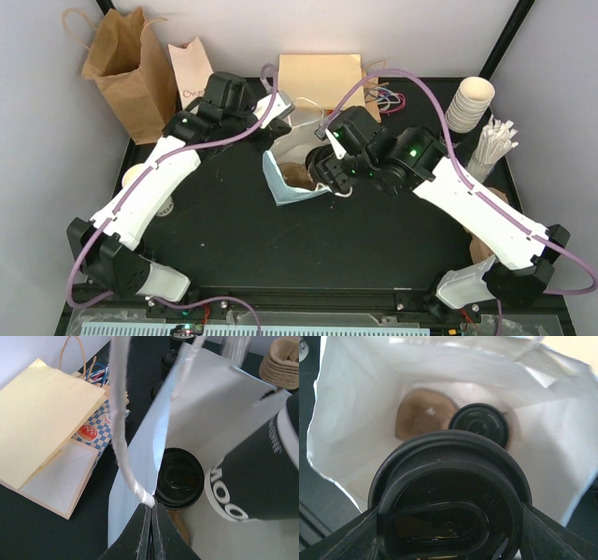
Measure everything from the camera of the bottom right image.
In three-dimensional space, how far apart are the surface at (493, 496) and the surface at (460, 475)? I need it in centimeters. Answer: About 1.8 cm.
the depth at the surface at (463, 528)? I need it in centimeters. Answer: About 9.3 cm.
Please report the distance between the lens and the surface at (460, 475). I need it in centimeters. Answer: About 8.4 cm.
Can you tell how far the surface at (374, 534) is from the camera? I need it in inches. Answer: About 2.5 in.
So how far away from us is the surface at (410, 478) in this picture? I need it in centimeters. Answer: About 8.1 cm.
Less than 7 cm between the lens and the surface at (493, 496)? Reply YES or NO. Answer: NO.
